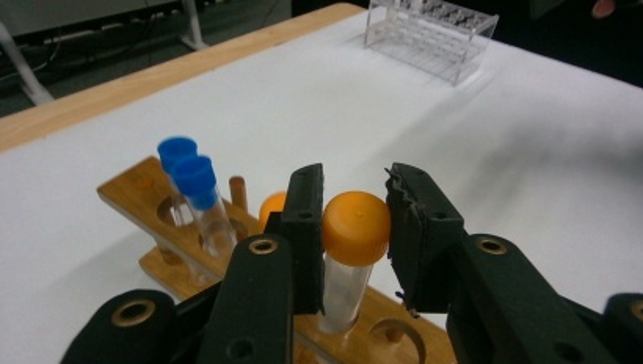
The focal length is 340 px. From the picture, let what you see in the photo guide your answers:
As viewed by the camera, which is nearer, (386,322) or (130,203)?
(386,322)

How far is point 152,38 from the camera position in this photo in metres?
1.85

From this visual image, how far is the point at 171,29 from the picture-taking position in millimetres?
1951

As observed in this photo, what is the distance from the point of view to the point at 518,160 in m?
0.35

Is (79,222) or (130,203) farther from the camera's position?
(79,222)

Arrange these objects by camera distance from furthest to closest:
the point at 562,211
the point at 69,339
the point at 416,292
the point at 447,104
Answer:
the point at 447,104, the point at 562,211, the point at 69,339, the point at 416,292

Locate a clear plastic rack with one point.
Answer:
[430, 33]

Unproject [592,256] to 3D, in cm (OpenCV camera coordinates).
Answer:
(21.8, 6.0, 26.9)

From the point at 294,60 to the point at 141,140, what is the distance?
23.5 centimetres

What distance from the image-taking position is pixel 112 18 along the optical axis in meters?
1.86

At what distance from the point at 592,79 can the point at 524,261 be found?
578 millimetres

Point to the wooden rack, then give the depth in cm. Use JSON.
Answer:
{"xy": [385, 323], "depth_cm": 14.0}

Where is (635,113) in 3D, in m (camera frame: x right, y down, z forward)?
(0.402, -0.087, 0.428)

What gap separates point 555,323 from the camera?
50 mm

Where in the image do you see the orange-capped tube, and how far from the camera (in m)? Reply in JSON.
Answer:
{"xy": [348, 256], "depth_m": 0.088}

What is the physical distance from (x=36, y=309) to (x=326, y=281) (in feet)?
0.73

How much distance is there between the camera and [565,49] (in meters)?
0.73

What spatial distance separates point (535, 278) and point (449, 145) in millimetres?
321

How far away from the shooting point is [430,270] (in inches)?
3.01

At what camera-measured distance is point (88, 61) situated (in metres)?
1.64
